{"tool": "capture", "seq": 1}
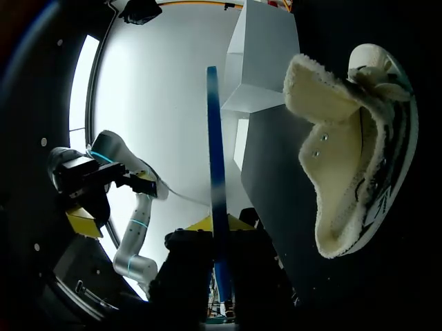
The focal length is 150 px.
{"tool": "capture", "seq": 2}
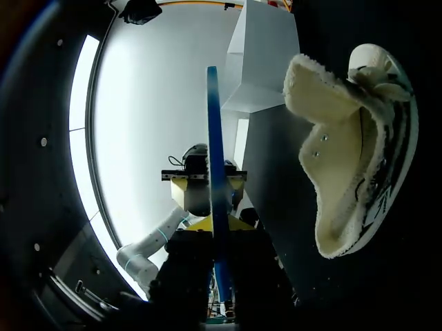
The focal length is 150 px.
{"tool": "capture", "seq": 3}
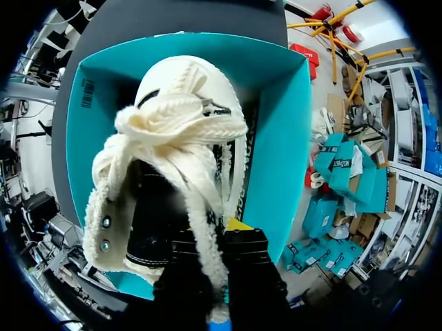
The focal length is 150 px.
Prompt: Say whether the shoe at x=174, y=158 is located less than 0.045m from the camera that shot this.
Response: nope

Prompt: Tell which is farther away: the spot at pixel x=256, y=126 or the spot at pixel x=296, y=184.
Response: spot at pixel x=256, y=126

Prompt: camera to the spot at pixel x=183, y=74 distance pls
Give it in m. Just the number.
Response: 0.08

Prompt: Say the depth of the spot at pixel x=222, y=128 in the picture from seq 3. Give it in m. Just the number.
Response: 0.08

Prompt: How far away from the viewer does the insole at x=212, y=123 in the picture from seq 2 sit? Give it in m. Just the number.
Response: 0.10

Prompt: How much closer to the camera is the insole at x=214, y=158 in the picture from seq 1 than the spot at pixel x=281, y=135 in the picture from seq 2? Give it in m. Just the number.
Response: 0.26

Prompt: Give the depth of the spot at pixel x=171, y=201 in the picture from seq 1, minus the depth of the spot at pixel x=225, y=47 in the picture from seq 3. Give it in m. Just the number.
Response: 1.64

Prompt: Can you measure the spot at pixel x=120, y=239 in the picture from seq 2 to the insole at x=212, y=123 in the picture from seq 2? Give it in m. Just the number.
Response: 3.07

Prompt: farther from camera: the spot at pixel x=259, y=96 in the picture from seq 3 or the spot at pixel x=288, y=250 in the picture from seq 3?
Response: spot at pixel x=288, y=250 in the picture from seq 3

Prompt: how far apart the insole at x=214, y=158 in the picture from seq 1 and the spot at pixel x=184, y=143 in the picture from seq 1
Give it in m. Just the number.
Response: 1.53

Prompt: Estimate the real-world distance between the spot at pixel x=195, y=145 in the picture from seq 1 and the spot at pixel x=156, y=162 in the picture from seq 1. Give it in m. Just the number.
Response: 0.52

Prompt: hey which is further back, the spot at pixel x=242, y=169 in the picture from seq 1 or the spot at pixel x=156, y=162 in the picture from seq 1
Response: spot at pixel x=156, y=162 in the picture from seq 1

